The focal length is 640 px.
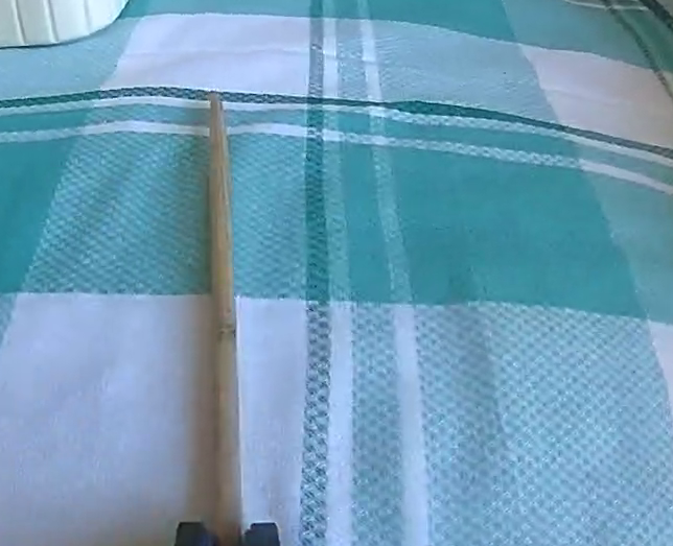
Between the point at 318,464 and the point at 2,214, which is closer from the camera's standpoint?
the point at 318,464

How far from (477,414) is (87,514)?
0.090 meters

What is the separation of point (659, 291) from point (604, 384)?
47mm

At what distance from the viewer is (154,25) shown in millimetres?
261

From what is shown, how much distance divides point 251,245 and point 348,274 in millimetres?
27

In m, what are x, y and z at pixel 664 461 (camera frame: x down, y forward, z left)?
(0.044, 0.143, -0.085)

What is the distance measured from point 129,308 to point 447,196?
0.102 metres

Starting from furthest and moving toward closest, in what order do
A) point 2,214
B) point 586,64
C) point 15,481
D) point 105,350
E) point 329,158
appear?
point 586,64, point 329,158, point 2,214, point 105,350, point 15,481

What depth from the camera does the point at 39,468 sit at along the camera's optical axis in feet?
0.398

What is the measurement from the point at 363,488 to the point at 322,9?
0.228 m

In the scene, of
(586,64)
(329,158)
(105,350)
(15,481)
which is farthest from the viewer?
(586,64)

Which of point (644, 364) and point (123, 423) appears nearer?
point (123, 423)

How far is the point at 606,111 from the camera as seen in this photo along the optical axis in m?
0.254

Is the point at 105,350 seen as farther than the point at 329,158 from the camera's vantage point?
No

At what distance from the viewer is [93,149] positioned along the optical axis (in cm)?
19.5

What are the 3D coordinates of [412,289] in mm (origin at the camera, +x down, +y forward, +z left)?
(4, 170, -20)

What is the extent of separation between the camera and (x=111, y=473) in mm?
124

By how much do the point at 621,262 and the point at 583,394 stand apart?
5.6 cm

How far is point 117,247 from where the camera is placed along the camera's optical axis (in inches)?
6.60

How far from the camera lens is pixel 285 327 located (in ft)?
0.512

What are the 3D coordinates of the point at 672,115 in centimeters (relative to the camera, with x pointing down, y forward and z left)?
(-7.7, 26.4, -15.7)

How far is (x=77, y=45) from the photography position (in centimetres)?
24.7

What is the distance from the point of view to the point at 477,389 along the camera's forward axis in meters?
0.151
